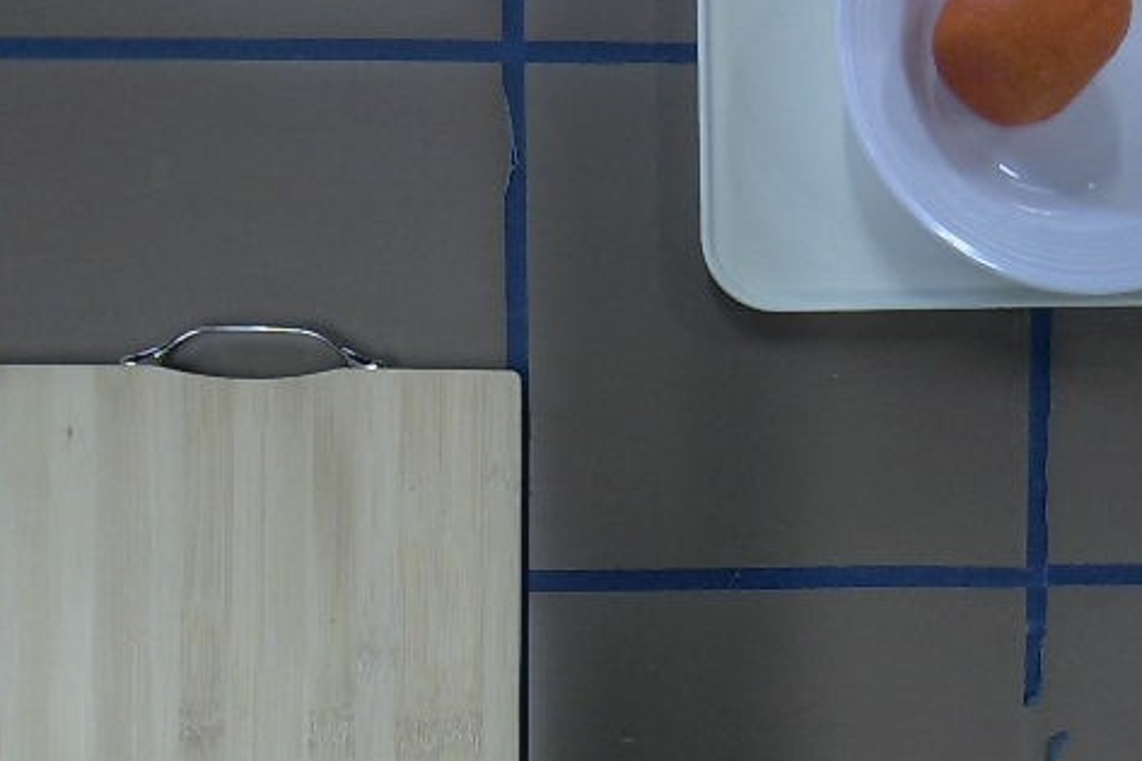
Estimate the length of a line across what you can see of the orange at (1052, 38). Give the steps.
Actual span ≈ 7.5 cm
Edges: (933, 38), (1126, 38)
Span in pixels = 1126 − 933 = 193 px
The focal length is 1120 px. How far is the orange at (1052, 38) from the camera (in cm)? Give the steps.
Distance = focal length × actual span ÷ span in pixels = 1120 × 7.5 ÷ 193 = 43.5 cm
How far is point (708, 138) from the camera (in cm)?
50.3
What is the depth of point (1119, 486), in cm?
51.5
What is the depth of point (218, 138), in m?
0.498
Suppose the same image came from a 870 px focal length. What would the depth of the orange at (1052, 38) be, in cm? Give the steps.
Distance = focal length × actual span ÷ span in pixels = 870 × 7.5 ÷ 193 = 33.8 cm
